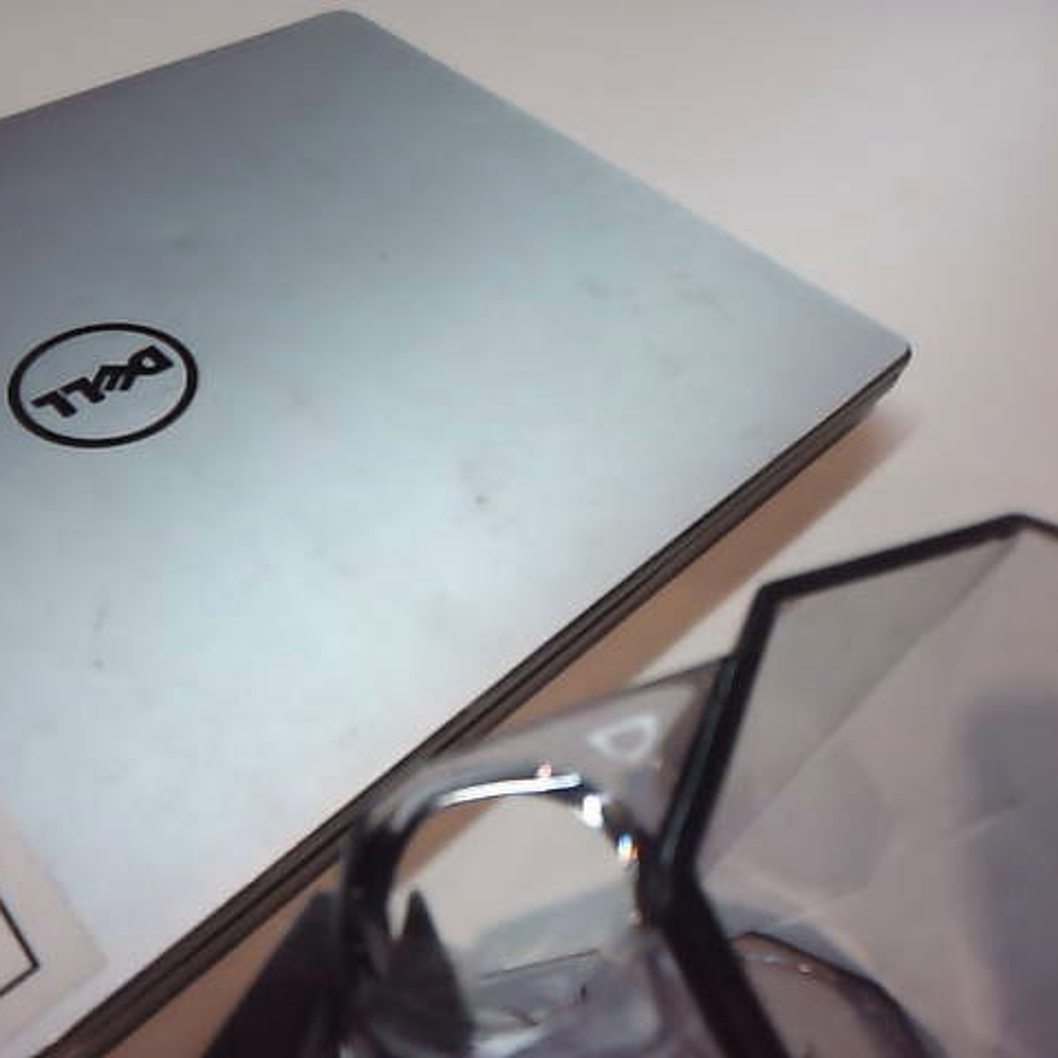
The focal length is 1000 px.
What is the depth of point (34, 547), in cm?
19.5
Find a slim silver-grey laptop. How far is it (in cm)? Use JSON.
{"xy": [236, 406], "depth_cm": 22.3}
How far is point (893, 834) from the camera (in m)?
0.19
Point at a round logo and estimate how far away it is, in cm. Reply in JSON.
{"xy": [104, 384], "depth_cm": 22.5}
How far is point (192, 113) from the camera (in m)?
0.30
